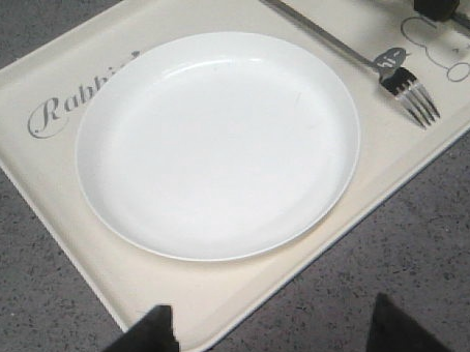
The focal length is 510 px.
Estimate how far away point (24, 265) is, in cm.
31.4
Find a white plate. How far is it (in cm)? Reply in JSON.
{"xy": [218, 145], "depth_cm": 34.7}
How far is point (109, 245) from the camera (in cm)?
31.6
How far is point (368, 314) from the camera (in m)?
0.288
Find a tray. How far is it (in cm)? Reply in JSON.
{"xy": [25, 111], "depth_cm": 37.2}
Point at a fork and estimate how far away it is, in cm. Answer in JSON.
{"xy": [398, 80], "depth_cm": 34.8}
